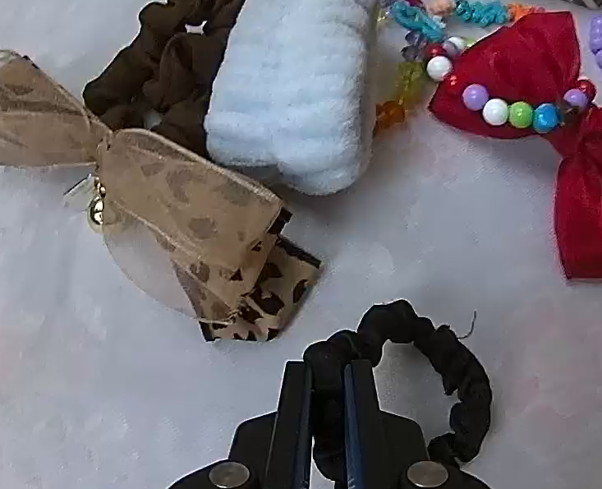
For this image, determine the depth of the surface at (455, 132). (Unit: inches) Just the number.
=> 7.4
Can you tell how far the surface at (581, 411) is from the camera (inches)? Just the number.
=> 6.3
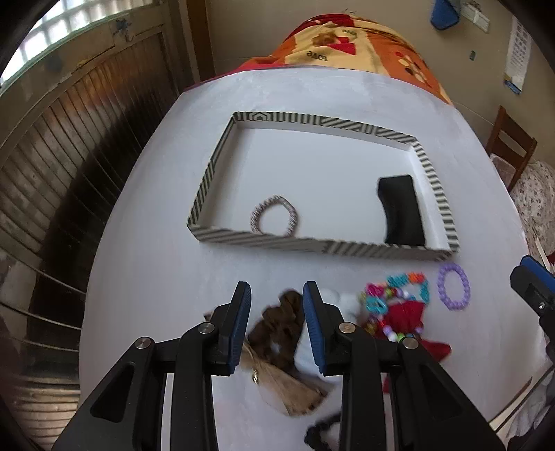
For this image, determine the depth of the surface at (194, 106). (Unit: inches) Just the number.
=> 14.7
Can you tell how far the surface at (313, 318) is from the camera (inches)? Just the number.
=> 3.5
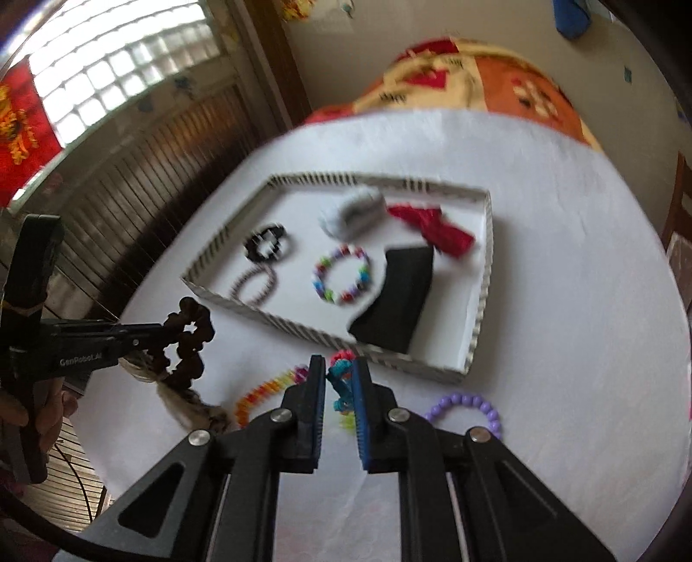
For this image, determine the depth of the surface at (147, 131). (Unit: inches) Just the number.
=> 14.5
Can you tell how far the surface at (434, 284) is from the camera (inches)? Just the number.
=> 9.7
